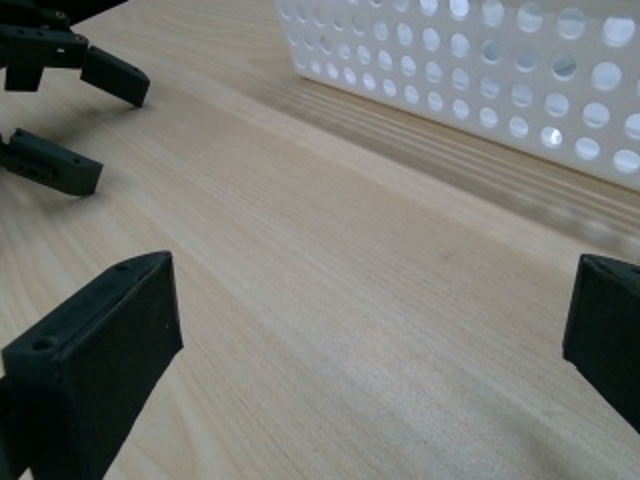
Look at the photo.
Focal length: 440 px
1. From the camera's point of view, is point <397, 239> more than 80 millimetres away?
yes
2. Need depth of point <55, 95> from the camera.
348 millimetres
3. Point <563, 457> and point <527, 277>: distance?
59 millimetres
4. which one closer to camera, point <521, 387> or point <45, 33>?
point <521, 387>
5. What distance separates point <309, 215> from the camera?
194 millimetres
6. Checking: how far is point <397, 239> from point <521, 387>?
71 millimetres
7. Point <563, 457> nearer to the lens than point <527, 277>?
yes
